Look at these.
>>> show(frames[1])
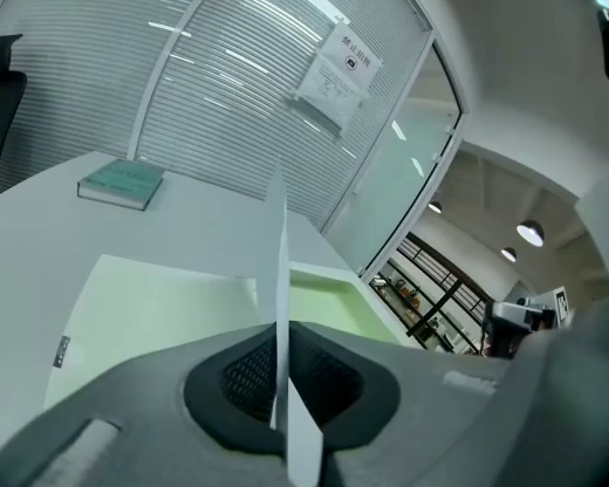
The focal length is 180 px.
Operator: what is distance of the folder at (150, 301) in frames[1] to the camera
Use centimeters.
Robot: 18.9
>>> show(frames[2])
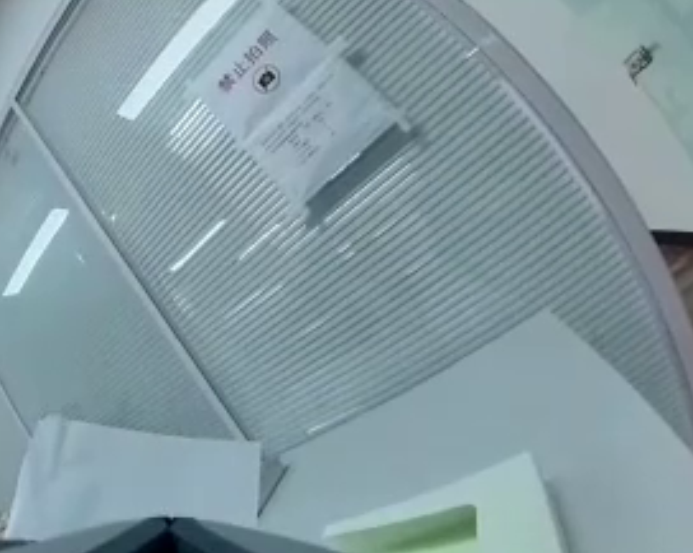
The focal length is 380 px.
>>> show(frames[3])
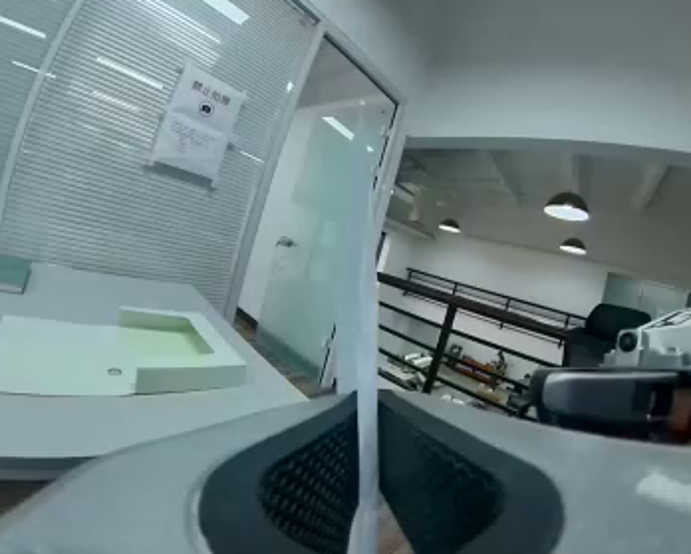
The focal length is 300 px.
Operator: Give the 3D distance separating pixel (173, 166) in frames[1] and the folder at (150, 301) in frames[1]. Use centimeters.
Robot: 66.7
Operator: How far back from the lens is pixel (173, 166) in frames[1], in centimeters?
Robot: 59.5
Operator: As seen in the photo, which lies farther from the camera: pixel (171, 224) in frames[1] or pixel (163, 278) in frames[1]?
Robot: pixel (171, 224) in frames[1]
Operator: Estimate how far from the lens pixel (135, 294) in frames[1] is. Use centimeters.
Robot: 18.0
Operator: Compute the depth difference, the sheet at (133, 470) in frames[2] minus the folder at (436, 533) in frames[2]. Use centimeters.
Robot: -11.0
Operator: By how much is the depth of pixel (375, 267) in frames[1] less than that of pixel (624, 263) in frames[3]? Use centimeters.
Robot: 240.5
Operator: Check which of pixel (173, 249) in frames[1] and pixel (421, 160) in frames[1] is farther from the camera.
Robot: pixel (421, 160) in frames[1]
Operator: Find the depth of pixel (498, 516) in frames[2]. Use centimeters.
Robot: 30.6
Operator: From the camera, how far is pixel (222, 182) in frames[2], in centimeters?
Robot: 103.7
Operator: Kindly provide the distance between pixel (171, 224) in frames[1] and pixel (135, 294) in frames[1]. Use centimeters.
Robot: 21.4
